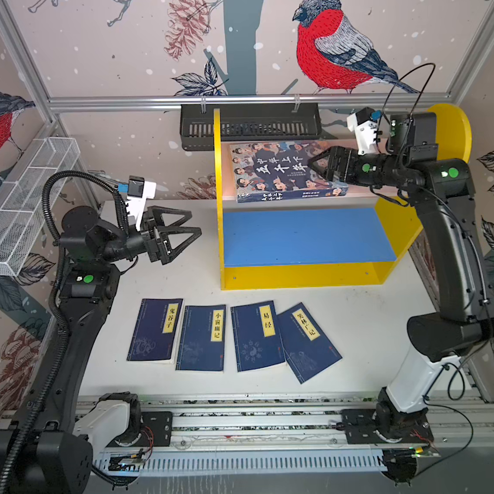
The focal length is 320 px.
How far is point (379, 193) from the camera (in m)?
0.594
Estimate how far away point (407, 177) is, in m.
0.481
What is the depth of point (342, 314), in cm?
92.6
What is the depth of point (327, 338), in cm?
86.9
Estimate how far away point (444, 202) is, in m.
0.460
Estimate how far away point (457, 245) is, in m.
0.456
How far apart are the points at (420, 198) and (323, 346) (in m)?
0.522
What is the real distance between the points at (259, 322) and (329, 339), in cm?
19.8
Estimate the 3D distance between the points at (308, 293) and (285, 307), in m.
0.094
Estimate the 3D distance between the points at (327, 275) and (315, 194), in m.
0.425
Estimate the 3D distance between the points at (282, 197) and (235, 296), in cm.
42.8
